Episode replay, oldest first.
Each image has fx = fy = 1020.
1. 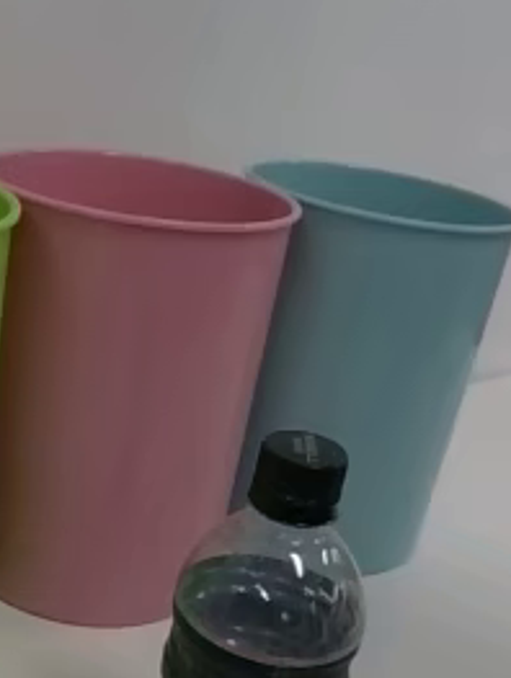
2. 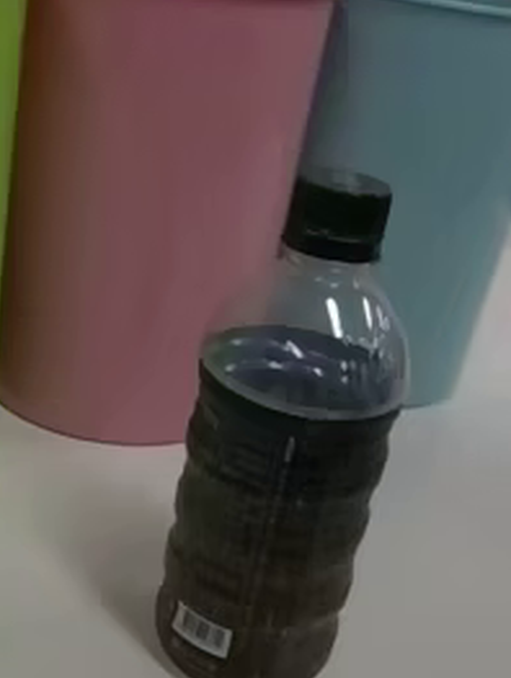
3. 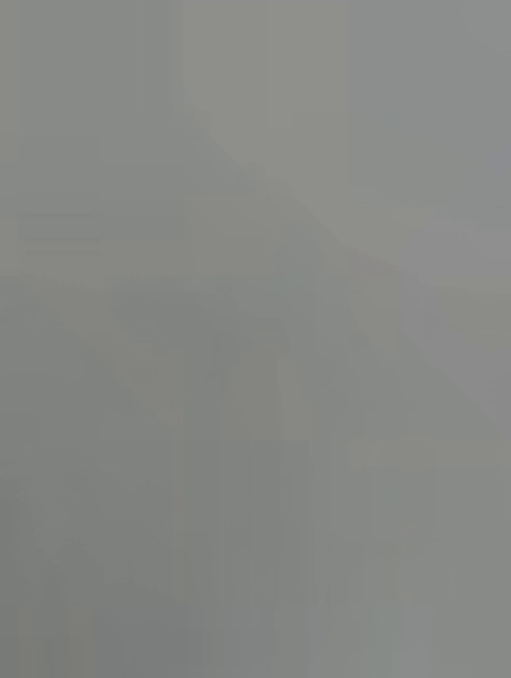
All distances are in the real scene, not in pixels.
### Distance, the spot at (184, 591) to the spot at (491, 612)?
approx 19 cm

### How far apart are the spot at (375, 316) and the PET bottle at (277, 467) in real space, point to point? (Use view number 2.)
Somewhere around 6 cm.

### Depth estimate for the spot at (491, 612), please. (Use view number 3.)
Maybe 45 cm.

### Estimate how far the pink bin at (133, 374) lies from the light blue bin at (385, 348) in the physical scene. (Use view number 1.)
About 16 cm apart.

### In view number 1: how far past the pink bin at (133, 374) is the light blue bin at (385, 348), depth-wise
Roughly 10 cm.

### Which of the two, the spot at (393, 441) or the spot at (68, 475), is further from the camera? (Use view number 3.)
The spot at (393, 441) sits farther back.

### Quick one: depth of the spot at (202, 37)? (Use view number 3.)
Maybe 30 cm.

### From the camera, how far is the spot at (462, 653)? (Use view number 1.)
Close to 57 cm.

